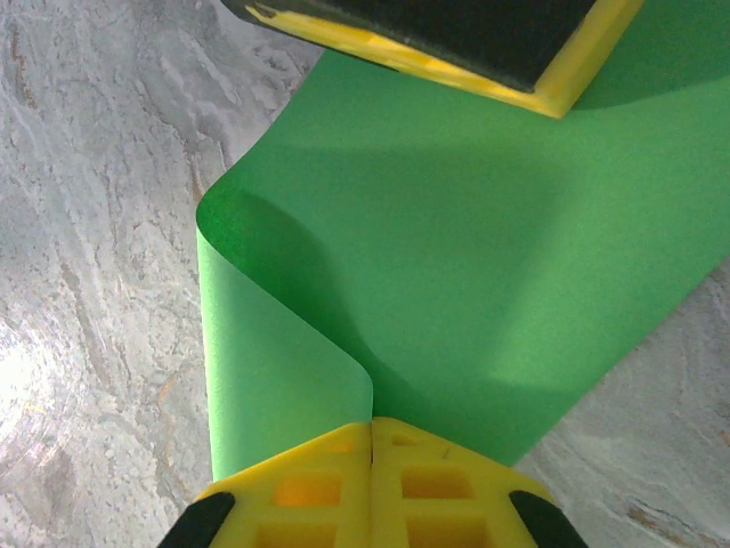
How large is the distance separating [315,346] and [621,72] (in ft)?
0.281

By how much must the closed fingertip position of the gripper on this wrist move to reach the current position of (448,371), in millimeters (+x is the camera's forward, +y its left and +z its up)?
(5, -17, 14)

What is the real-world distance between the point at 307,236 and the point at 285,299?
0.017 m

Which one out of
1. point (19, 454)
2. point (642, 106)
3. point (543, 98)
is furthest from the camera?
point (19, 454)

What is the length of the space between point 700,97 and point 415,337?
0.238ft

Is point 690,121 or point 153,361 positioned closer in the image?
point 690,121

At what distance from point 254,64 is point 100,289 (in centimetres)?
8.4

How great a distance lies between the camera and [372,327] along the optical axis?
105mm

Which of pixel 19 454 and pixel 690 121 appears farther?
pixel 19 454

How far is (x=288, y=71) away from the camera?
119 mm

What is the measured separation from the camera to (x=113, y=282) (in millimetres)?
138

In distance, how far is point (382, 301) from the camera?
104 mm

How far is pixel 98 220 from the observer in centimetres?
14.1

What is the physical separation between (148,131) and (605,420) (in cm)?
14.4

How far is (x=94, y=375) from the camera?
13.9cm

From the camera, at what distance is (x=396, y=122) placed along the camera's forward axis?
0.105 meters

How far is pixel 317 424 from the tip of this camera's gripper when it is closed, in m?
0.015

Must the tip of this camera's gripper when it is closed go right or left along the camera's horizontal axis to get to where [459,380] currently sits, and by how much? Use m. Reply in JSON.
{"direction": "right", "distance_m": 0.019}

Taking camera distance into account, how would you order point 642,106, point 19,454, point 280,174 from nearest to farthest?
point 642,106 < point 280,174 < point 19,454

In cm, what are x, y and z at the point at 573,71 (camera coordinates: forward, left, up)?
(6.1, -2.9, 2.8)

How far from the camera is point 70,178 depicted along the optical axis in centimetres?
14.7

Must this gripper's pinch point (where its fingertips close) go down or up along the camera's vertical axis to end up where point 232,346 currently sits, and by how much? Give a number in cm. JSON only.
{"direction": "up", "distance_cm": 1.8}

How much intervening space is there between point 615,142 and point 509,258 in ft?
0.100

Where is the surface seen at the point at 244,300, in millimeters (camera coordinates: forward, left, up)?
(109, 30, -6)

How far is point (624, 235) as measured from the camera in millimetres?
86

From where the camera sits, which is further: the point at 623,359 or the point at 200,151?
the point at 200,151

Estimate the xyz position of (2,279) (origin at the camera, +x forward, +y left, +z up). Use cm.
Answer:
(15.7, 12.9, -0.2)
